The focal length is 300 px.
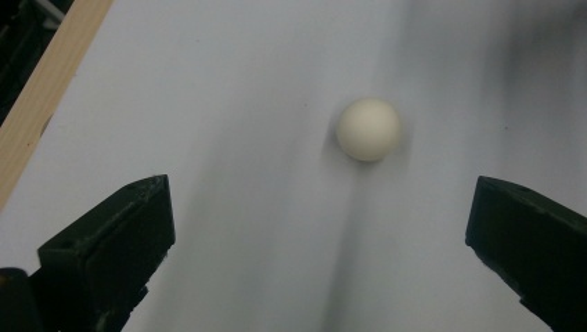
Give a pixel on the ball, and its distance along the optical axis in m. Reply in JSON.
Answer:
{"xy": [370, 127], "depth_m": 0.179}

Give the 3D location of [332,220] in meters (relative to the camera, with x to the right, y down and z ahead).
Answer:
(0.027, 0.037, 0.204)

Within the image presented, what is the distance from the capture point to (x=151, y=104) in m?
0.28

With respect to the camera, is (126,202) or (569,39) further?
(569,39)

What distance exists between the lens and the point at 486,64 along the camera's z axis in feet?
0.70

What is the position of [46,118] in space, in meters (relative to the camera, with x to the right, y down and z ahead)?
(-0.265, -0.051, 0.319)

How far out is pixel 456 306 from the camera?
17.1 cm

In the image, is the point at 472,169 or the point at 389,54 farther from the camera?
the point at 389,54

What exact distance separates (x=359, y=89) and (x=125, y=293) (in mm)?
208

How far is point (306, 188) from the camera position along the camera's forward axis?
0.22 m

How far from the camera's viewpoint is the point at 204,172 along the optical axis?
0.24m

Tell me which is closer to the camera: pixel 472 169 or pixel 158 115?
pixel 472 169

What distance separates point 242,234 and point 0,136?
1.051ft

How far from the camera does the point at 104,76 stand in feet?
1.00

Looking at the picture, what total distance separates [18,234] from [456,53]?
0.39m

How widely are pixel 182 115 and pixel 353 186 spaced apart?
0.533ft

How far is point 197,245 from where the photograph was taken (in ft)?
0.72

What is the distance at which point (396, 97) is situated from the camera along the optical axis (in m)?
0.22
